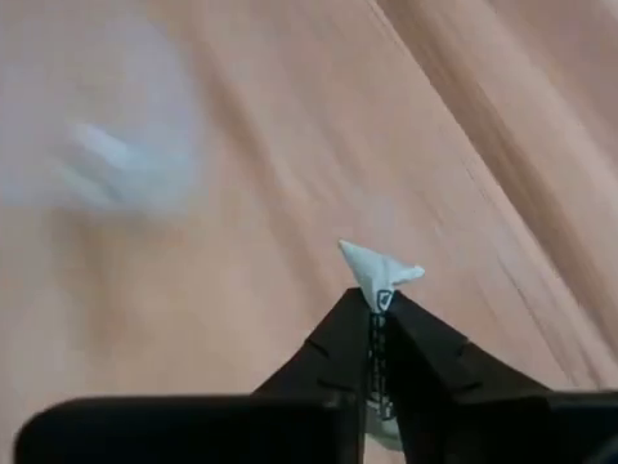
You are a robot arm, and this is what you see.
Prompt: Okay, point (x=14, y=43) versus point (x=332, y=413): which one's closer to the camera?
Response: point (x=332, y=413)

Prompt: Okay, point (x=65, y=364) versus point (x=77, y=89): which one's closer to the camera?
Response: point (x=65, y=364)

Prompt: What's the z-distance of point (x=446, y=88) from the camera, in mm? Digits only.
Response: 192

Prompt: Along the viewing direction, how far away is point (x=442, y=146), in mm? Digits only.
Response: 186

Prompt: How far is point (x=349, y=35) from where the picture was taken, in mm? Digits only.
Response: 214

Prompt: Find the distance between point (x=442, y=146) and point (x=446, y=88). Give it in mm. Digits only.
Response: 30

